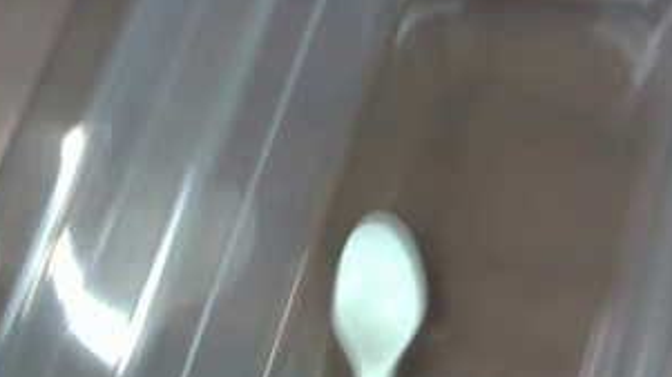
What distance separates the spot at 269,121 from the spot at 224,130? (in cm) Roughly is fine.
2cm
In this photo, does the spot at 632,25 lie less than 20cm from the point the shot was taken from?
no
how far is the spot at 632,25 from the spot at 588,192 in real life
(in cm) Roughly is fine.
7cm
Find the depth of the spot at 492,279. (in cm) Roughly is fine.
28cm
